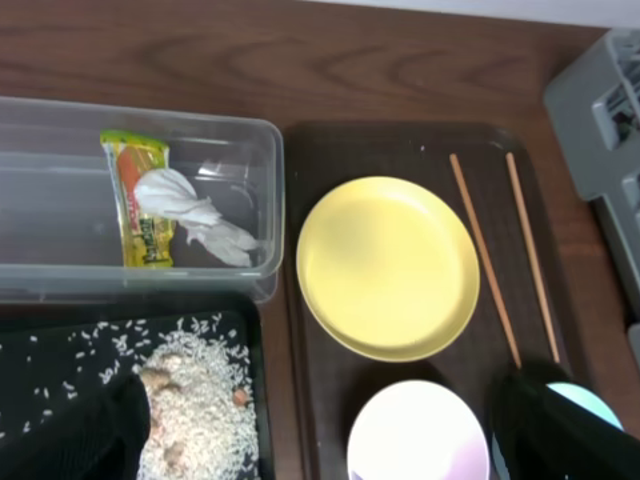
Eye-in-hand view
Query: Quick sanity check: is the chopstick @ (454, 159) closer than 40 inches to the end effector tips?
Result: yes
Query: Camera view: the plate @ (386, 260) left or right of the gripper?
Result: right
Query: Horizontal alignment with the snack wrapper requires moving which way, left or right?
Result: left
